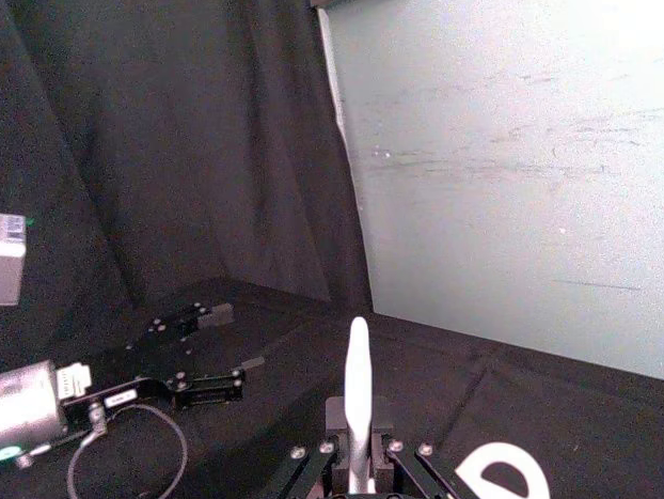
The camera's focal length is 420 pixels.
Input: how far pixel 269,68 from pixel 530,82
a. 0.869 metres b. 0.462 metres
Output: b
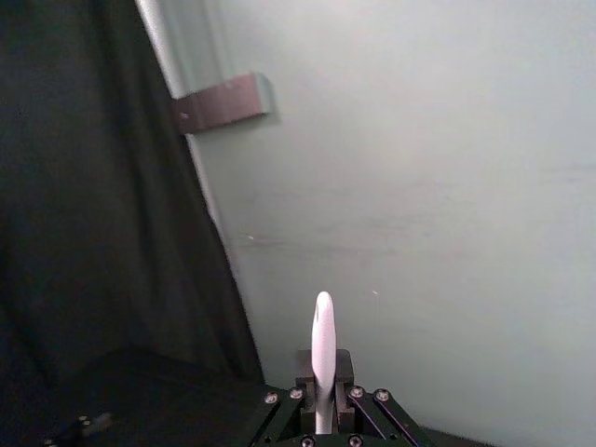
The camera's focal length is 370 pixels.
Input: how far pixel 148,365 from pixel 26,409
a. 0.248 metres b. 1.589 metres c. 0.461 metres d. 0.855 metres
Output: a
